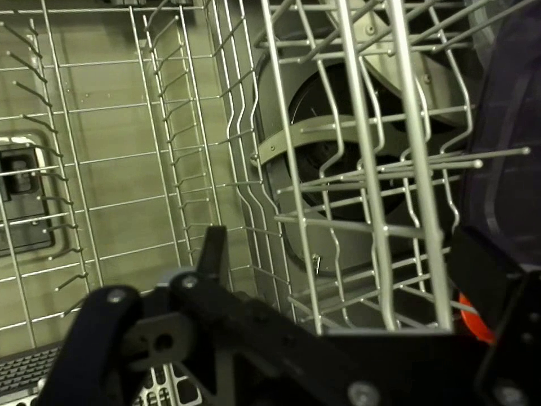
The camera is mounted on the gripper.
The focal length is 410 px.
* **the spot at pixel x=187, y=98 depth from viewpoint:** 61.5 centimetres
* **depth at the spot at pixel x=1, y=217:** 53.6 centimetres
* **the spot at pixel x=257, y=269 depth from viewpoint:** 62.3 centimetres
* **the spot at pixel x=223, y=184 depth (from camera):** 61.9 centimetres
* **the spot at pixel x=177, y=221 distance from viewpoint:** 61.2 centimetres
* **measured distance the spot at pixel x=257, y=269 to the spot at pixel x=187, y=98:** 27.7 centimetres
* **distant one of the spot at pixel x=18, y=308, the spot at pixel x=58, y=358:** The spot at pixel x=18, y=308
